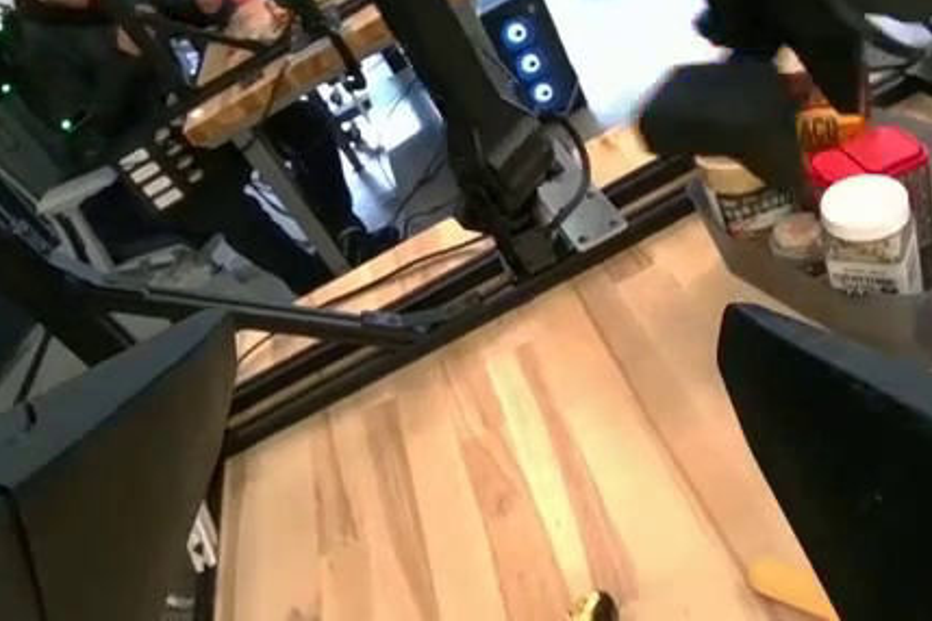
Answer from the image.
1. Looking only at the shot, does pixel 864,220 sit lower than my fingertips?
No.
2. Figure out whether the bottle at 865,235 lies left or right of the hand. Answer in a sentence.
In the photo, the bottle at 865,235 is found to the right of the gripper.
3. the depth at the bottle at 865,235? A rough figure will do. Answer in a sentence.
The z-distance from the camera to the bottle at 865,235 is 16 inches.
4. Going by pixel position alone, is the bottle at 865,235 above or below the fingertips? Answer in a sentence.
The bottle at 865,235 appears above the fingertips in the photo.
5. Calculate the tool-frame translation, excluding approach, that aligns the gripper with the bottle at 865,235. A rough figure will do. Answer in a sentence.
The alignment correction needed for the bottle at 865,235 in the end effector's frame is 10 inches to the right and 4 inches down.
